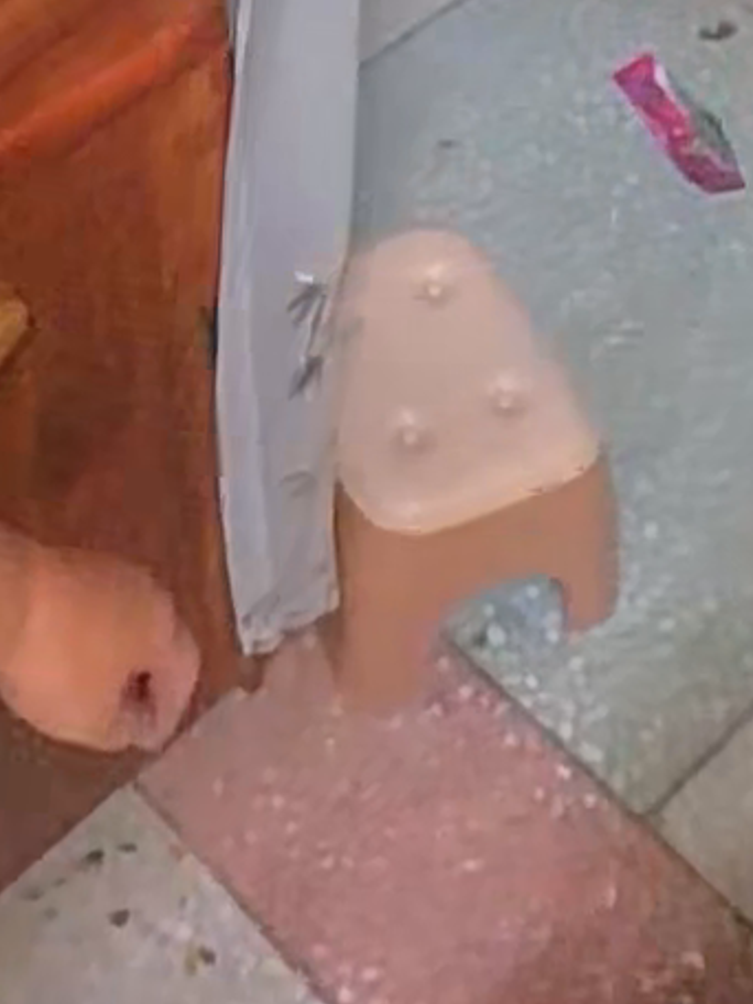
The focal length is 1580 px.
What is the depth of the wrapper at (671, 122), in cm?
170.9
